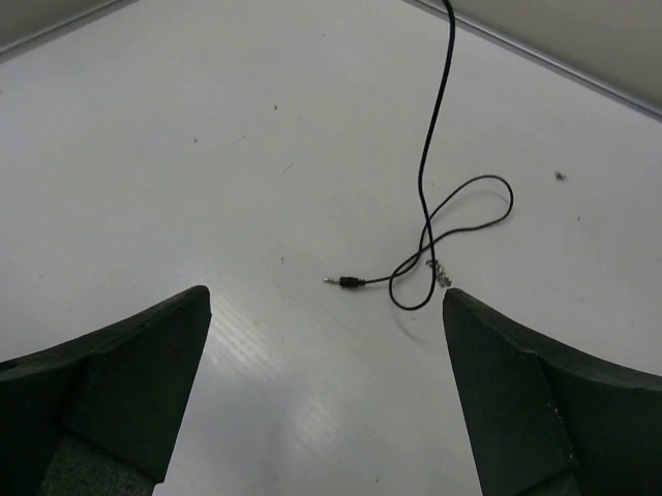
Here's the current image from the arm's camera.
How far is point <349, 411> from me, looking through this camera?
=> Its depth is about 28.0 centimeters.
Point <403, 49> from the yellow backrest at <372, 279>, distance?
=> This photo doesn't show any yellow backrest.
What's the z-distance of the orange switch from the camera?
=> I can't see the orange switch here.
